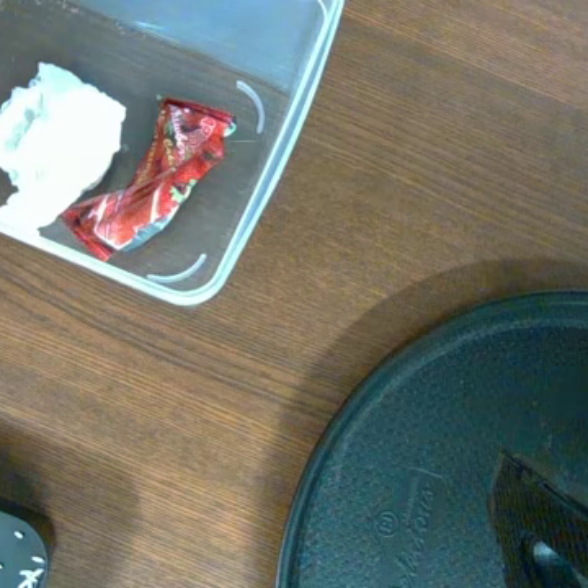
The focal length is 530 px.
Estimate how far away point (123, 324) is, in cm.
32.2
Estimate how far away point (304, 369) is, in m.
0.323
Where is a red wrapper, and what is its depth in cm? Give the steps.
Pixel: (115, 221)
Opposite edges: (88, 249), (211, 110)
Size in the image = √((211 - 88)² + (249 - 110)²) = 186 px
Physical size ≈ 11.0 cm
Depth = focal length × physical size / size in the image = 530 × 11.0 / 186 = 31.3 cm
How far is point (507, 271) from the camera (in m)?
0.341
